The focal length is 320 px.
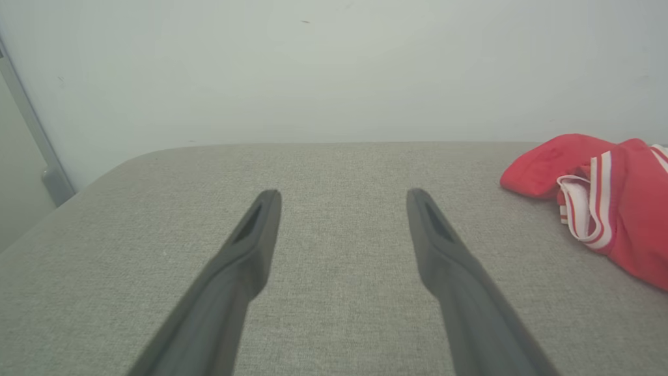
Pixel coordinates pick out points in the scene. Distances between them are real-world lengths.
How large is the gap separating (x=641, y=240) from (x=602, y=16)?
0.508m

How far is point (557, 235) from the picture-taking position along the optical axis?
276 millimetres

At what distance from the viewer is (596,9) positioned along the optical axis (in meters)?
0.503

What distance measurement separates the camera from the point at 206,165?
44.8cm

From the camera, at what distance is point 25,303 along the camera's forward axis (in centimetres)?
26.5

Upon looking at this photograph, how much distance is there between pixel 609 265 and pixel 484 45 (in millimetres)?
450

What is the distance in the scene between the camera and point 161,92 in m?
0.656

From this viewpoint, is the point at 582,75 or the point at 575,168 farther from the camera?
the point at 582,75

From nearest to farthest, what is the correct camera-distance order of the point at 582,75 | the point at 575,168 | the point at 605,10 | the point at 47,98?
the point at 575,168
the point at 605,10
the point at 582,75
the point at 47,98

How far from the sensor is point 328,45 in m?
0.578

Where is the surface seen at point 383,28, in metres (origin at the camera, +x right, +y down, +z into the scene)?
(0.087, -0.285, 0.555)

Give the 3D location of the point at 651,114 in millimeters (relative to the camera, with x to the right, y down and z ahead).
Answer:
(647, -150, 585)

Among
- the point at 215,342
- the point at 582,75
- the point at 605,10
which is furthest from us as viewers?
the point at 582,75

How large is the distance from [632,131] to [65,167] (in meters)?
1.276

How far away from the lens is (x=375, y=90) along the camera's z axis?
614 millimetres

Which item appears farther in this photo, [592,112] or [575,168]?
[592,112]

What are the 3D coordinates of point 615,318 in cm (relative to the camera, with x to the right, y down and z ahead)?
(19.8, 9.2, 20.9)

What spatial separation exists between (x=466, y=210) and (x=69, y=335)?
0.343m

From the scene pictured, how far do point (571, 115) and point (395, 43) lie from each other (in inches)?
15.26

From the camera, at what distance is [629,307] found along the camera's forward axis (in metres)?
0.213

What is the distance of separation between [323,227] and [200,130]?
502mm

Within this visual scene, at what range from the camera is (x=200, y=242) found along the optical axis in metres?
0.304

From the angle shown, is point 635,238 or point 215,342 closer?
point 215,342
